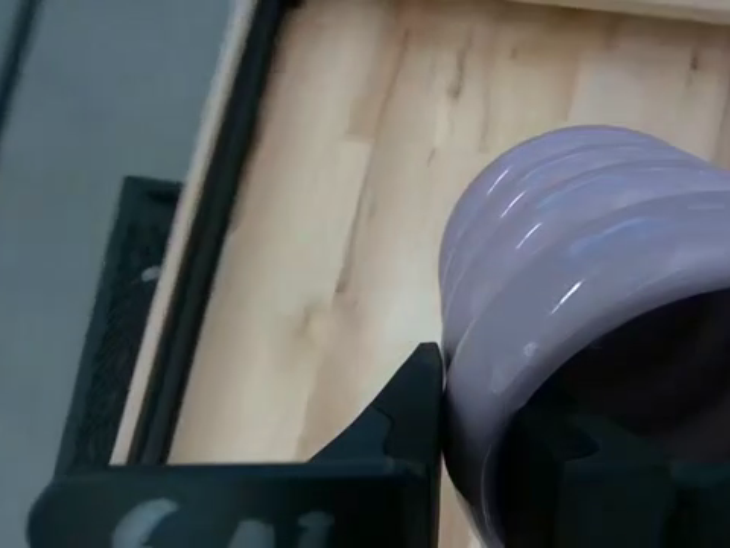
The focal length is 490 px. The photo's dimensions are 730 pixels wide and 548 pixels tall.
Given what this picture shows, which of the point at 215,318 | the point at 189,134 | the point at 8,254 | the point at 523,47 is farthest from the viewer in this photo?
the point at 8,254

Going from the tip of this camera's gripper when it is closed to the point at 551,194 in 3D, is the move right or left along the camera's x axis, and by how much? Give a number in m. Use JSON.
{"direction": "right", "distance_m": 0.018}

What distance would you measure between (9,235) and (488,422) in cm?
187.1

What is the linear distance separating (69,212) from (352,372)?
149.4cm

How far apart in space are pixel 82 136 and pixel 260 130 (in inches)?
56.11

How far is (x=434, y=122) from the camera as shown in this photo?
351 mm

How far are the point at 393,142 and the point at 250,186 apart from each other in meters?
0.114

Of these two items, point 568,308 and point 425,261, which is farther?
point 425,261

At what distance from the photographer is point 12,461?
1.491 m

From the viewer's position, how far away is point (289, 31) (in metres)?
0.391

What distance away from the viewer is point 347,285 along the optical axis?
354 mm

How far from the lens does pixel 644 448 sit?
0.190ft

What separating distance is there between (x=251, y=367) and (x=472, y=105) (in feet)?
0.806

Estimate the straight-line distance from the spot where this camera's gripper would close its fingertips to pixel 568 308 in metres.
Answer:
0.041

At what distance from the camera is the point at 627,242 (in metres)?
0.073

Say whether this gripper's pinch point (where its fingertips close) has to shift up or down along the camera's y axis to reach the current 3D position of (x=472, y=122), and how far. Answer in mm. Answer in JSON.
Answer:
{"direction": "up", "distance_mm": 127}

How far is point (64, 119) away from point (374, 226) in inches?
62.60

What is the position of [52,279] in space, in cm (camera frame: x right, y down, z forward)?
(-91.1, 1.6, 153.0)

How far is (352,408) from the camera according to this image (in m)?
0.343

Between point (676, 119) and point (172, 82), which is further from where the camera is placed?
point (172, 82)

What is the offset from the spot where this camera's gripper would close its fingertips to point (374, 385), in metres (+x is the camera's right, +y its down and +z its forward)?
(-0.013, 0.057, 0.232)

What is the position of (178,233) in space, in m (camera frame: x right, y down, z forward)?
(-0.137, -0.030, 0.382)

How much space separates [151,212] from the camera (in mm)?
716

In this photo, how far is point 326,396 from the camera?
1.144 feet

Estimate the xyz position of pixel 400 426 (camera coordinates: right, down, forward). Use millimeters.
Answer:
(5, 21, 67)

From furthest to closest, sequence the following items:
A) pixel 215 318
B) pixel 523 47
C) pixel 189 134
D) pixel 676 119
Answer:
pixel 189 134 → pixel 215 318 → pixel 523 47 → pixel 676 119

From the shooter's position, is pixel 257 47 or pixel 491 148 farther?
pixel 257 47
